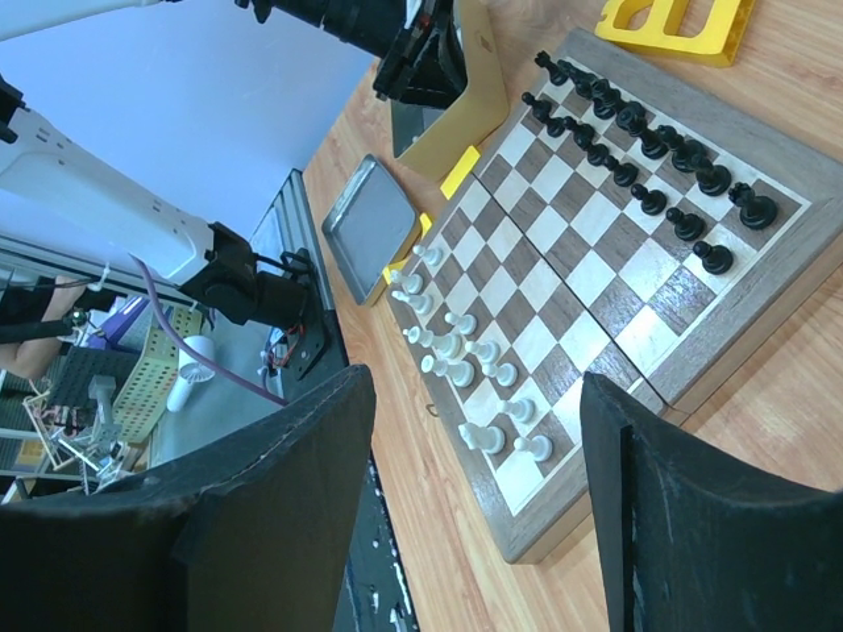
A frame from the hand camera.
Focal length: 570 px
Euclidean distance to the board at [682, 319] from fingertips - 19.0cm
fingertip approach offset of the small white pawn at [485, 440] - 9.1cm
